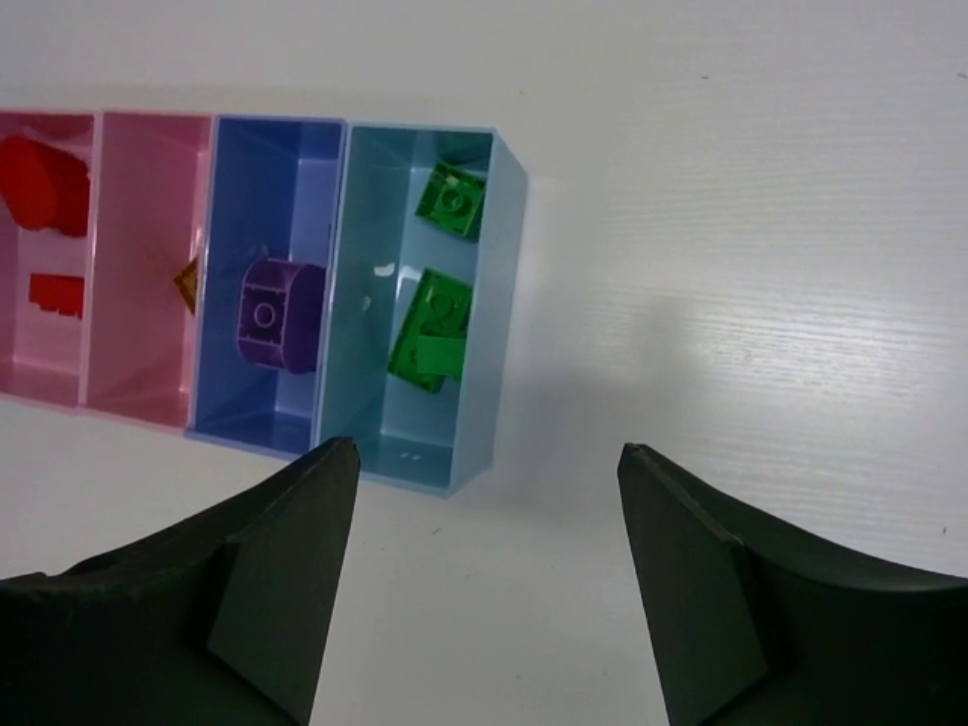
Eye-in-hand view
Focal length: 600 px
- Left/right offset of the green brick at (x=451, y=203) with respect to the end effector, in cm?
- Left by 1.9 centimeters
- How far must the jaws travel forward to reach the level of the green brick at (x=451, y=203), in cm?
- Approx. 20.3 centimeters
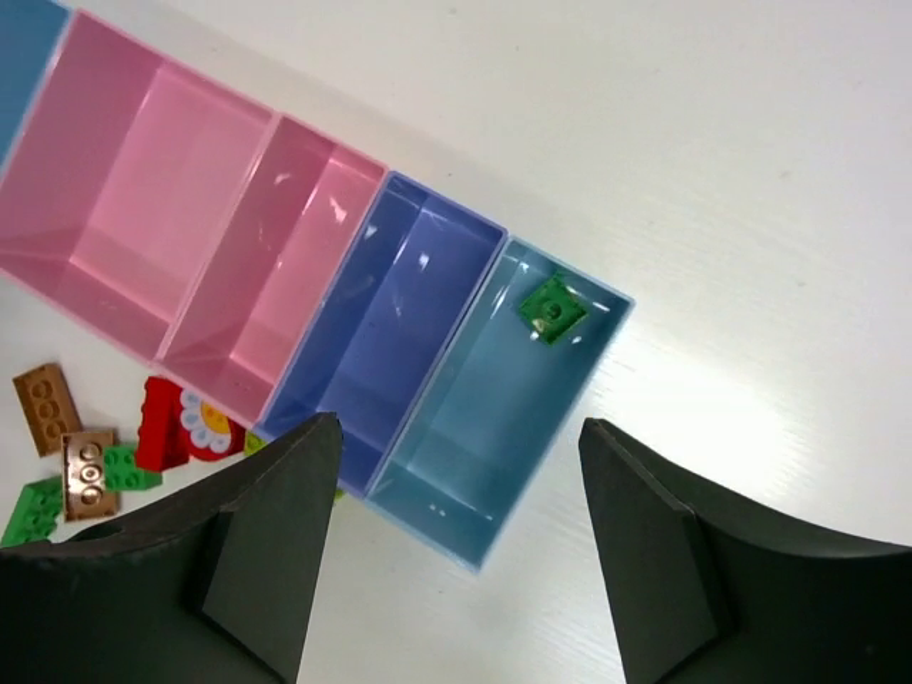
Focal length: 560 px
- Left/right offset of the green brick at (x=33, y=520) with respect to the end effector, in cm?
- Left by 30.7 centimeters
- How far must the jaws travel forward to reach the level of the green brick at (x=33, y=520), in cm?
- Approx. 9.0 centimeters
